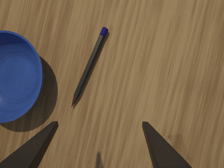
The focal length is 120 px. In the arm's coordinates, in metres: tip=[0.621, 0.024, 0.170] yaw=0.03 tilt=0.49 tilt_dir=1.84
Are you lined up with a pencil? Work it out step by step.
Pencil: pixel (90, 64)
Going straight down, the gripper lands at: (112, 107)
Gap right in the image ~ -0.032 m
Gap up in the image ~ 0.063 m
Image right, in the arm's axes = (cos(yaw), sin(yaw)) = (cos(0.03), sin(0.03)) = (1.000, 0.030)
Image up, in the arm's axes = (-sin(yaw), cos(yaw)) = (-0.030, 1.000)
Move = gap right * image right + gap up * image up = -0.032 * (1.000, 0.030) + 0.063 * (-0.030, 1.000) = (-0.034, 0.062) m
Goal = tip + move = (0.621, 0.024) + (-0.034, 0.062) = (0.587, 0.086) m
Length of the move = sqrt((-0.034)**2 + 0.062**2) = 0.071 m
Lined up (within 0.02 m)? 0.071 >= 0.02, so no
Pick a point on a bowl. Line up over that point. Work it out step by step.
Bowl: pixel (18, 76)
Going straight down, the gripper lands at: (112, 107)
Gap right in the image ~ -0.155 m
Gap up in the image ~ 0.048 m
Image right, in the arm's axes = (cos(yaw), sin(yaw)) = (cos(0.03), sin(0.03)) = (1.000, 0.030)
Image up, in the arm's axes = (-sin(yaw), cos(yaw)) = (-0.030, 1.000)
Move = gap right * image right + gap up * image up = -0.155 * (1.000, 0.030) + 0.048 * (-0.030, 1.000) = (-0.156, 0.043) m
Goal = tip + move = (0.621, 0.024) + (-0.156, 0.043) = (0.465, 0.067) m
Length of the move = sqrt((-0.156)**2 + 0.043**2) = 0.162 m
Lined up already (within 0.02 m)? 0.162 >= 0.02, so no
